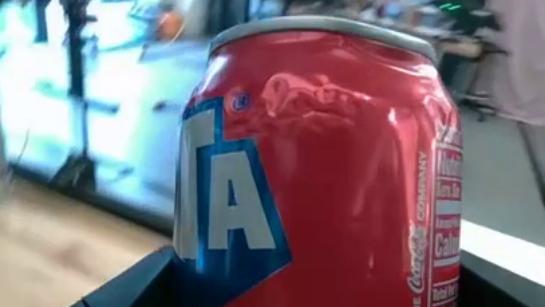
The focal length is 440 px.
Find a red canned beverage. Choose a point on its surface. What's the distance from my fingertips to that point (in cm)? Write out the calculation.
Where the fingertips would meet: at (321, 261), depth ≈ 10.9 cm
Red canned beverage: at (319, 201), depth ≈ 7.2 cm
Forward = object depth - fingertip depth = 7.2 - 10.9 = -3.7 cm
Right of the fingertips ≈ -0.4 cm
Down from the fingertips ≈ -1.6 cm
Distance = √(forward² + right² + down²) = √((-3.7)² + (-0.4)² + (-1.6)²) = 4.1 cm
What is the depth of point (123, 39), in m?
4.573
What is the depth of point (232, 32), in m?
0.088
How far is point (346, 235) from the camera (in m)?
0.071
